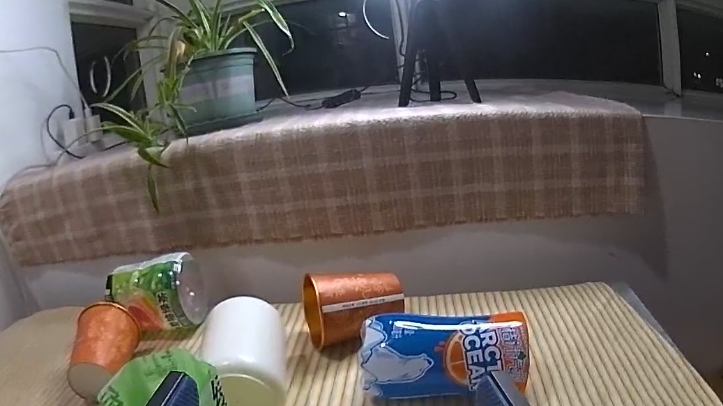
In the real world, how long is the orange paper cup at <339, 303> in inches? Leave out the unit.
Answer: 3.9
How far off is the orange paper cup at <339, 303> from whoever took this picture in inches? Leave out the unit.
Answer: 14.7
How wide is the orange paper cup at <339, 303>, for grasping purposes in inches? Leave out the unit.
Answer: 2.4
Distance between the orange paper cup at <339, 303> and the potted plant at <215, 83> please
Measure in inches. Leave out the unit.
Answer: 15.1
